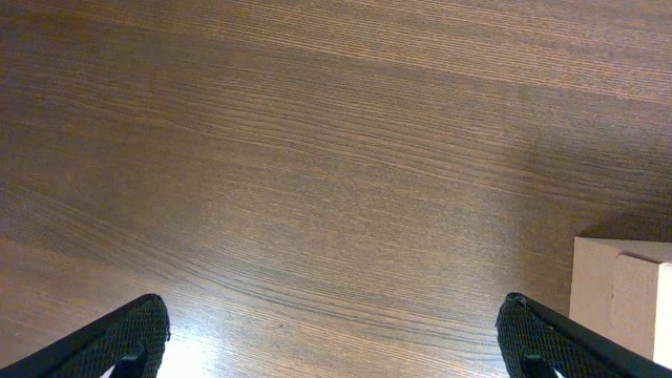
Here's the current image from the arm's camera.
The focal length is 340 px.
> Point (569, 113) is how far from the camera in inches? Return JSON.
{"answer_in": 12.6}
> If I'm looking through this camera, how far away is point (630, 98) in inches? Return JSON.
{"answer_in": 12.3}
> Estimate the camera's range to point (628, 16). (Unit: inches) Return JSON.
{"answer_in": 12.3}
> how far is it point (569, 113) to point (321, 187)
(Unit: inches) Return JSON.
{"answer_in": 9.8}
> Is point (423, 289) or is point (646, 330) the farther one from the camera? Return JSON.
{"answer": "point (423, 289)"}
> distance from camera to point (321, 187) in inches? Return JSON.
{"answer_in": 14.1}
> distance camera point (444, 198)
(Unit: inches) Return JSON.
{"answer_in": 13.3}
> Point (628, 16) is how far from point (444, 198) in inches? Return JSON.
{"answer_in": 9.3}
